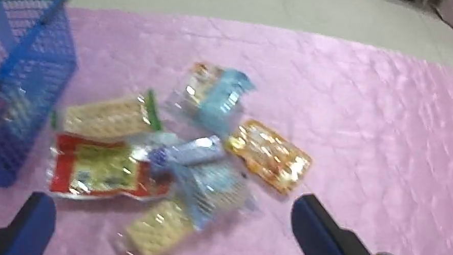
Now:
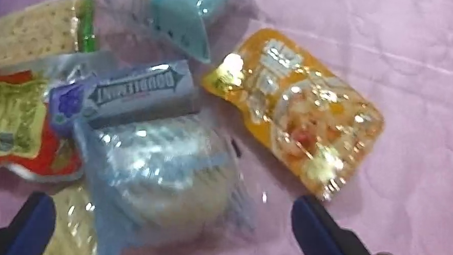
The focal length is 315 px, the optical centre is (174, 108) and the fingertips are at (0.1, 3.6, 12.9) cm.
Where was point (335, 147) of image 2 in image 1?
[288, 172]
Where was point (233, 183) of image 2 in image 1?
[246, 190]
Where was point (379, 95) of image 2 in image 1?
[309, 148]
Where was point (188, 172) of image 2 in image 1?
[229, 185]
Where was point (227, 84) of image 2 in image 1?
[235, 147]
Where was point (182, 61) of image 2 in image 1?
[214, 136]
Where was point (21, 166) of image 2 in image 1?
[131, 194]
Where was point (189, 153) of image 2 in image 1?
[228, 177]
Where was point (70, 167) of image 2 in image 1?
[162, 191]
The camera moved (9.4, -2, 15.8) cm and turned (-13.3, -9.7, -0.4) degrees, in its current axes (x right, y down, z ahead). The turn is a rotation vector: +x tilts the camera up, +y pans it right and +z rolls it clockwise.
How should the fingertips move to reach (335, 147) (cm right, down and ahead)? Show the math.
Match in image 1: (288, 172)
Lens distortion: too large to triangulate
Depth ~ 13.7 cm
Right of the camera ~ 7.8 cm
Down from the camera ~ 1.9 cm
Offset = (right, down, depth) - fingertips = (7.8, 1.9, 13.7) - (0.1, 3.6, 12.9) = (7.7, -1.7, 0.8) cm
If I closed now, would that point be between the fingertips? no
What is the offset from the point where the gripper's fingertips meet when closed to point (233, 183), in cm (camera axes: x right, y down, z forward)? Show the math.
Match in image 1: (246, 190)
Lens distortion: small
With the camera's turn undone = (246, 190) rotated by (13.3, 9.7, 0.4) degrees = (301, 118)
Shift in x = 301 - 233 = 68 px
Pixels from centre = 301 - 174 = 127 px
Depth = (focal length * move right - pixels from centre * move ahead) / shift = (315 * 9.4 - 127 * 15.8) / 68 = (2961 - 2006.6) / 68 = 954.4 / 68 = 14.0 cm
Right of the camera ~ 2.8 cm
Down from the camera ~ 3.5 cm
Offset = (right, down, depth) - fingertips = (2.8, 3.5, 14.0) - (0.1, 3.6, 12.9) = (2.7, -0.1, 1.1) cm
If I closed now, would that point be between the fingertips? maybe
